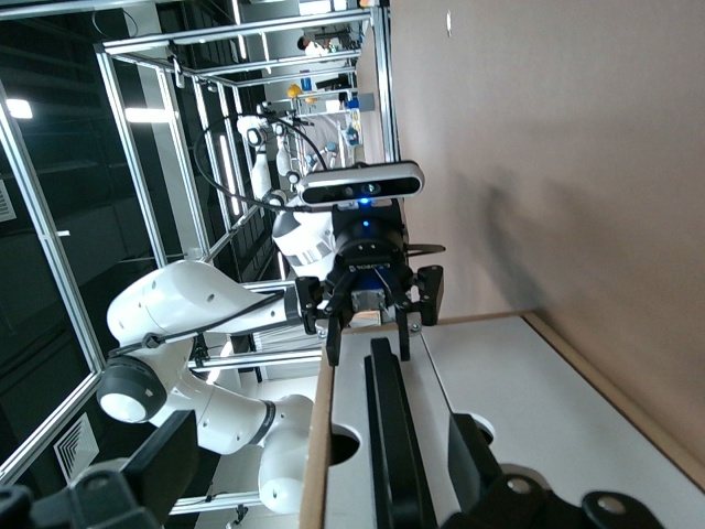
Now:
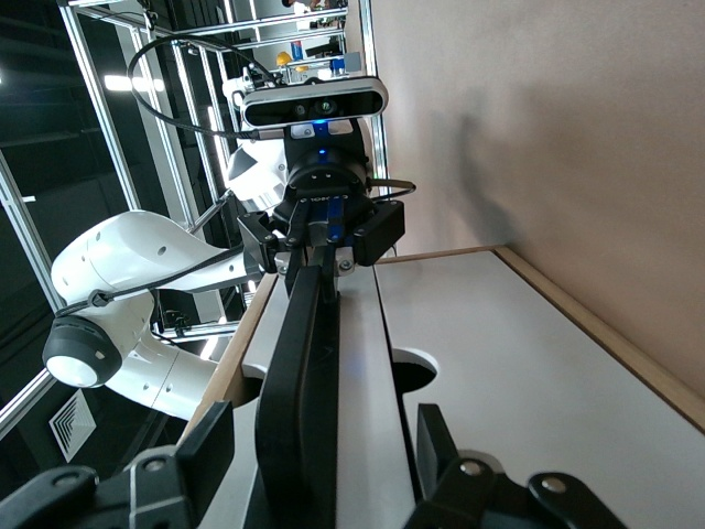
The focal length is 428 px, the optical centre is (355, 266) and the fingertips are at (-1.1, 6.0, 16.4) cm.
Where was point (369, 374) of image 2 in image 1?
[440, 436]
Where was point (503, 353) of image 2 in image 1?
[545, 420]
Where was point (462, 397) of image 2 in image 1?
[517, 458]
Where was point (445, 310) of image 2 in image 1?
[490, 376]
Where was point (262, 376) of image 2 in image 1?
[353, 436]
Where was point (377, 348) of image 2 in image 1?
[441, 412]
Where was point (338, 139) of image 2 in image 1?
[378, 210]
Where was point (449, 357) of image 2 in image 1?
[502, 422]
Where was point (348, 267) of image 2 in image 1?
[417, 329]
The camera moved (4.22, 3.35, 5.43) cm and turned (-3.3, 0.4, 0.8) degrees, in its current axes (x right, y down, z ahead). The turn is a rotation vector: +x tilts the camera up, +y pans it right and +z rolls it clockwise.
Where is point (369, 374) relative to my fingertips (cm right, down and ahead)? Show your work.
In image 1: (440, 436)
Lens distortion: small
With the camera's turn undone = (440, 436) rotated by (3.3, -0.4, -0.8) degrees = (437, 407)
Parallax in x = 437 - 369 = 68 px
Pixels from centre = 437 - 355 = 82 px
Depth = (focal length × move right - pixels from centre × move ahead) / parallax = (428 × 4.22 - 82 × 5.43) / 68 = (1806.16 - 445.26) / 68 = 1360.9 / 68 = 20.0 cm
Right of the camera = (x - centre x) × depth / focal length = (369 - 355) × 20.0 / 428 = 0.7 cm
Down from the camera = (y - centre y) × depth / focal length = (374 - 266) × 20.0 / 428 = 5.0 cm
Offset = (right, down, depth) - fingertips = (0.7, 5.0, 20.0) - (-1.1, 6.0, 16.4) = (1.8, -1.0, 3.6) cm
Between the fingers? no
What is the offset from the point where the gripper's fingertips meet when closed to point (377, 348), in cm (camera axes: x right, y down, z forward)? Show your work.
In image 1: (441, 412)
Lens distortion: small
With the camera's turn undone = (441, 412) rotated by (3.3, -0.4, -0.8) degrees = (438, 384)
Parallax in x = 438 - 377 = 61 px
Pixels from centre = 438 - 355 = 83 px
Depth = (focal length × move right - pixels from centre × move ahead) / parallax = (428 × 4.22 - 83 × 5.43) / 61 = (1806.16 - 450.69) / 61 = 1355.47 / 61 = 22.2 cm
Right of the camera = (x - centre x) × depth / focal length = (377 - 355) × 22.2 / 428 = 1.1 cm
Down from the camera = (y - centre y) × depth / focal length = (348 - 266) × 22.2 / 428 = 4.3 cm
Offset = (right, down, depth) - fingertips = (1.1, 4.3, 22.2) - (-1.1, 6.0, 16.4) = (2.2, -1.7, 5.8) cm
Between the fingers? no
